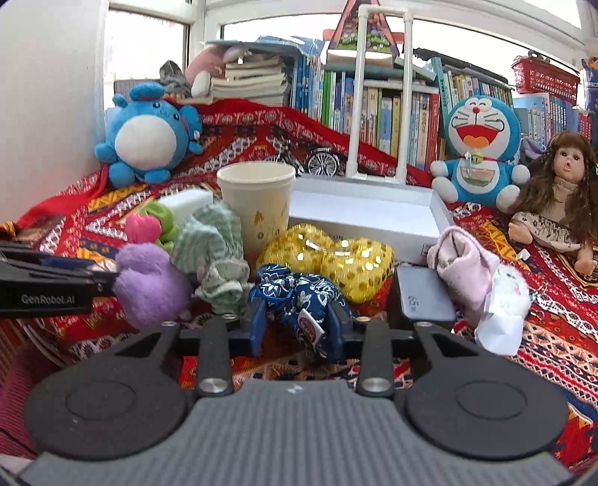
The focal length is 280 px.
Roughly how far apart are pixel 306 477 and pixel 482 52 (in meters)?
0.973

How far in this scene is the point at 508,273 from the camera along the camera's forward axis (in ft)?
0.663

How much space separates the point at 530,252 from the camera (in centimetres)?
31.4

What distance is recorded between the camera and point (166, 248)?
0.244 m

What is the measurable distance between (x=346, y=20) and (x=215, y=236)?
68.7 cm

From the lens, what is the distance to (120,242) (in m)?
0.322

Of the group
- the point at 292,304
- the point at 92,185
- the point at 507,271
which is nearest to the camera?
the point at 292,304

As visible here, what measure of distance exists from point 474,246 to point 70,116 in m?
0.721

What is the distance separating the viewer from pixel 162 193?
0.482m

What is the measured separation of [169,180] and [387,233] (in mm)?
533

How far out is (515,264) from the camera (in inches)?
11.31

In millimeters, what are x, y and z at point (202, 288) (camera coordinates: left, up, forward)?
(69, -37, 197)

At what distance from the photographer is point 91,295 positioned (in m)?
0.125

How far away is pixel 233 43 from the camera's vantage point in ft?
1.732

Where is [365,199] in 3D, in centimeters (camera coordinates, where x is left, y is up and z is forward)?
(-12.5, 7.1, 48.9)

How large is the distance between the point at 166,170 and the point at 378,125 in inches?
20.38

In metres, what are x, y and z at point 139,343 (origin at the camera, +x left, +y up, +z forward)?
(0.049, -0.032, 0.073)

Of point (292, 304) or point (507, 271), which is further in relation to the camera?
point (507, 271)

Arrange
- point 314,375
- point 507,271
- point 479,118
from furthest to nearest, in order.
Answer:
point 479,118, point 507,271, point 314,375

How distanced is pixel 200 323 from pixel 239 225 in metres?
0.089

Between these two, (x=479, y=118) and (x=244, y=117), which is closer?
(x=479, y=118)

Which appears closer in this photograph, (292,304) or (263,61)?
(292,304)

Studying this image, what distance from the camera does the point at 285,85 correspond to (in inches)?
22.22
